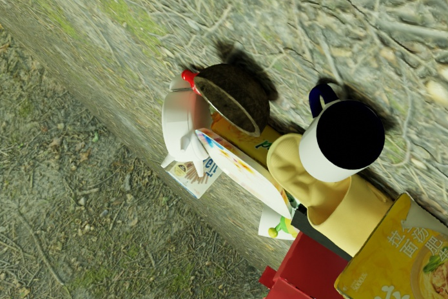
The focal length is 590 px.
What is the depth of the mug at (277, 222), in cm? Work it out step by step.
Edges: (259, 222), (298, 232)
Real span ≈ 9.2 cm
Span in pixels = sqrt((298 - 259)^2 + (232 - 222)^2) = 40 px
Depth = focal length * real span / span in pixels = 590 * 9.2 / 40 = 135.7 cm
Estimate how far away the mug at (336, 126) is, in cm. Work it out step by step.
Edges: (330, 83), (330, 182)
Real span ≈ 11.6 cm
Span in pixels = 182 - 83 = 99 px
Depth = focal length * real span / span in pixels = 590 * 11.6 / 99 = 69.1 cm
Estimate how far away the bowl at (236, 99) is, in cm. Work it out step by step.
Edges: (200, 70), (263, 130)
Real span ≈ 12.3 cm
Span in pixels = sqrt((263 - 200)^2 + (130 - 70)^2) = 87 px
Depth = focal length * real span / span in pixels = 590 * 12.3 / 87 = 83.4 cm
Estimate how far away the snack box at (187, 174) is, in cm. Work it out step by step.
Edges: (166, 155), (206, 191)
Real span ≈ 10.3 cm
Span in pixels = sqrt((206 - 166)^2 + (191 - 155)^2) = 54 px
Depth = focal length * real span / span in pixels = 590 * 10.3 / 54 = 112.5 cm
